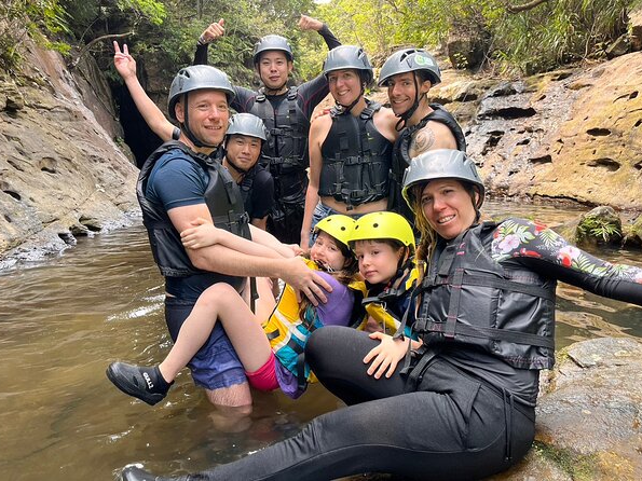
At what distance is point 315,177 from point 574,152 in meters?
8.43

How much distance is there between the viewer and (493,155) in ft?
44.0

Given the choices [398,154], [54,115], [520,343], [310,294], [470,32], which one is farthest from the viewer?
[470,32]

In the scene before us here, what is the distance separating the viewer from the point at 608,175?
9.66 metres

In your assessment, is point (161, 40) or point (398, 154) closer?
point (398, 154)

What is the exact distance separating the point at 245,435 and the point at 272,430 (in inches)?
6.5

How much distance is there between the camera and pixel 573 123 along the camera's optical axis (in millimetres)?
11324

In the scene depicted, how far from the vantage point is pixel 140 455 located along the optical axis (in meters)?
2.61

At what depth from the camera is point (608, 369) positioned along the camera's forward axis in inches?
114

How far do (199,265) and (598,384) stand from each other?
233cm

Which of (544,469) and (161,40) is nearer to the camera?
(544,469)

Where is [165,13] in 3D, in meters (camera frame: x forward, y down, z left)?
(16.84, -7.75, 5.30)

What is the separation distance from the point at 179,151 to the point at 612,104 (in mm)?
10372

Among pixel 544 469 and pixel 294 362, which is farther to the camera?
pixel 294 362

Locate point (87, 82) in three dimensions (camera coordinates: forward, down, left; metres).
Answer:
(16.26, -5.21, 7.69)

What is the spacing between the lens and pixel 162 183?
2.93 meters

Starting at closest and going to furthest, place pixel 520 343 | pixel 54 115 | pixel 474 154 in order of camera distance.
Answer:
pixel 520 343, pixel 54 115, pixel 474 154

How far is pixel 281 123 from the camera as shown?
205 inches

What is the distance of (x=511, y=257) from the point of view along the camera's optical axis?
2.07 metres

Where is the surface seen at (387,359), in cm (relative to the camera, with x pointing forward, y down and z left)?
(228, 55, -31)

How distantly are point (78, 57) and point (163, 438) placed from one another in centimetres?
1599

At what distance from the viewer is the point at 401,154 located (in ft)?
12.6

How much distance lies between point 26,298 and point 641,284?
5.79 m
